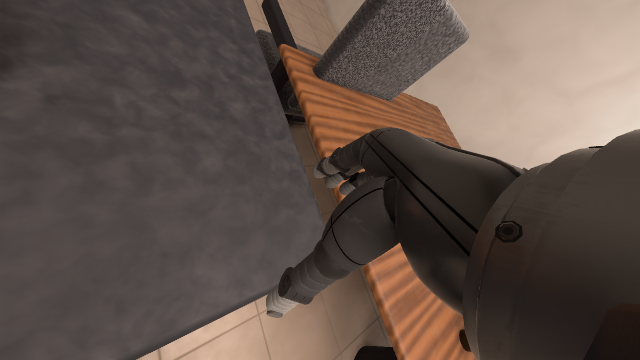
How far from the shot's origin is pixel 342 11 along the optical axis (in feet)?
10.73

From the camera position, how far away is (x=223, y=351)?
0.97m

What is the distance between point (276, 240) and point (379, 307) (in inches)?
16.20

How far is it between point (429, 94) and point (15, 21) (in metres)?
2.85

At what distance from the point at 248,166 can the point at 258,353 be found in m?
1.01

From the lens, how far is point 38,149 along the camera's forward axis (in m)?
0.30

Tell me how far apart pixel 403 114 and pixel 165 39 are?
126.7 centimetres

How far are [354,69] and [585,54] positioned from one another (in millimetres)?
2057

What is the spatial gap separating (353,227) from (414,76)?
1.34m

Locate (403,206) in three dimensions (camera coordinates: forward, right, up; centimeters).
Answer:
(6.6, 2.5, -0.8)

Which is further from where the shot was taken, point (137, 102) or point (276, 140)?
point (276, 140)

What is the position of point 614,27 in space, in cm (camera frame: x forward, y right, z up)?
(160.0, 209.7, 108.6)

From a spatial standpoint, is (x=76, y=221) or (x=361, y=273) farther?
(x=361, y=273)

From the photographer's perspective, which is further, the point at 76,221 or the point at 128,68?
the point at 128,68

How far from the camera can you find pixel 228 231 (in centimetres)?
41.2

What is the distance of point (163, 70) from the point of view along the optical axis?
467mm

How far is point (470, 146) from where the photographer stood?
89.72 inches

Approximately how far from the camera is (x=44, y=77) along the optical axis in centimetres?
34.0

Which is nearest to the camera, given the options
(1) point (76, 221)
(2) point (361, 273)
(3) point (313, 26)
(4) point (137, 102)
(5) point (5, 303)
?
(5) point (5, 303)

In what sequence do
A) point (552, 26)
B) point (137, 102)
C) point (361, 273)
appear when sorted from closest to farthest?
point (137, 102) → point (361, 273) → point (552, 26)

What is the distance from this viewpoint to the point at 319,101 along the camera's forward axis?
2.882 feet

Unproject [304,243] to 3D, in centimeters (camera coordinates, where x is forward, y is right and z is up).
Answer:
(50.2, -3.5, -14.2)

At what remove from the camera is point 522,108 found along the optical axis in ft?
6.49
